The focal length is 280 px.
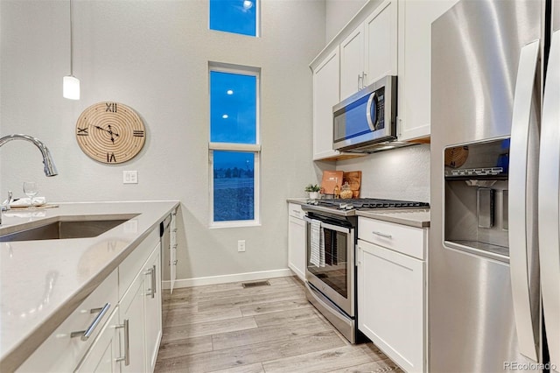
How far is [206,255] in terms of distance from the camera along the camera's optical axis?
9.77ft

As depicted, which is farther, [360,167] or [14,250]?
[360,167]

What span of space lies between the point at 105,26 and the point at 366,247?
313 cm

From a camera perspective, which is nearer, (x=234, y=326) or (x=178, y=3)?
(x=234, y=326)

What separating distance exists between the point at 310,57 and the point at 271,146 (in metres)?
1.20

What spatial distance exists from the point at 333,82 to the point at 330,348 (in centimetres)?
234

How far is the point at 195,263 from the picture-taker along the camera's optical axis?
9.65 ft

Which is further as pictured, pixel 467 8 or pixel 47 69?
pixel 47 69

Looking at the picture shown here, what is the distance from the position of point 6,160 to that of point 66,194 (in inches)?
22.4

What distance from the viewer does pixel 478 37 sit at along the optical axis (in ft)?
3.38

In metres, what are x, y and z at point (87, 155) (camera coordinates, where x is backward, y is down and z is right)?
(-2.65, -0.30, -1.85)

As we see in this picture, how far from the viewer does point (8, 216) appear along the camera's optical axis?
152cm

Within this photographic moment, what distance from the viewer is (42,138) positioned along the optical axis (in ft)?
8.41

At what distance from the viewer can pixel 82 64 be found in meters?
2.64

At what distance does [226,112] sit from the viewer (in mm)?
3160

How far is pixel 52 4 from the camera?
2.59 meters

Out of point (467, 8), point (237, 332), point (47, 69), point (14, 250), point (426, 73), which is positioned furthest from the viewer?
point (47, 69)

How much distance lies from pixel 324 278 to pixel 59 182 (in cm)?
259

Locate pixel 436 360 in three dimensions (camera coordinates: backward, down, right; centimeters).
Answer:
(-125, 79, 71)

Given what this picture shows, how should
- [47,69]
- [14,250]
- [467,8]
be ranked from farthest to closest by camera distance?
[47,69], [467,8], [14,250]

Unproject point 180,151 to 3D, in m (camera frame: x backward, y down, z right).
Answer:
(-2.89, -0.36, -1.04)

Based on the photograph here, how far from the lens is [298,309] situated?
239cm

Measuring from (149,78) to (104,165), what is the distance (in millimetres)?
982
